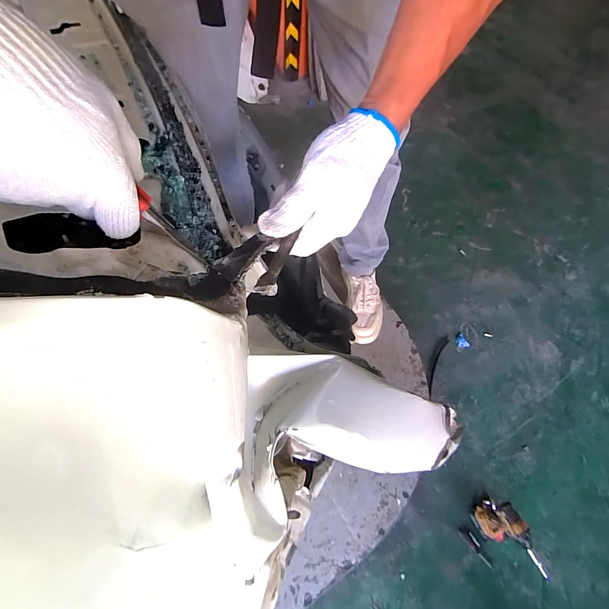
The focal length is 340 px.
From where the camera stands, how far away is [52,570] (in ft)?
0.65

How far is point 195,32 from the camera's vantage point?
0.43 meters

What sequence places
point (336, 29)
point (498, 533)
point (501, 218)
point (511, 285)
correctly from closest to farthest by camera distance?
point (336, 29) < point (498, 533) < point (511, 285) < point (501, 218)

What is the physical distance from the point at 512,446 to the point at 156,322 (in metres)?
1.66

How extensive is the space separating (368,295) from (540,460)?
1.18 metres

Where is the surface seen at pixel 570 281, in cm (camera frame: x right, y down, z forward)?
(145.9, -12.4, 186.3)

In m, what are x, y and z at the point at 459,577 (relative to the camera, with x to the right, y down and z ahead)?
(0.543, 0.959, 1.192)

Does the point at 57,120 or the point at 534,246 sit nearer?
the point at 57,120

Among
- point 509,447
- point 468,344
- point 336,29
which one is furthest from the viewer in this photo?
point 468,344

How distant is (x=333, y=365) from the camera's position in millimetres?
309

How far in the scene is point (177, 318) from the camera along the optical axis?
0.21 meters

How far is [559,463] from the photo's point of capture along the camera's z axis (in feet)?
4.55

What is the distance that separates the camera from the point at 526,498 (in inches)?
52.95

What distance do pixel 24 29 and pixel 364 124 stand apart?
8.54 inches

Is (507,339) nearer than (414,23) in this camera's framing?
No

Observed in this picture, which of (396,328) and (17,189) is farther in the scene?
(396,328)

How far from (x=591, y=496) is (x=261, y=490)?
1.67 metres

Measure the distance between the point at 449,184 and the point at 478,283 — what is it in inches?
33.04

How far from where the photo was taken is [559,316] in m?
1.76

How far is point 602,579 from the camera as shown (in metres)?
1.20

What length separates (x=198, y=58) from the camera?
0.45m

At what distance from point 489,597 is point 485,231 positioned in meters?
1.77

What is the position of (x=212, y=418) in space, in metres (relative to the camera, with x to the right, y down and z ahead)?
(-0.061, 0.076, 0.227)
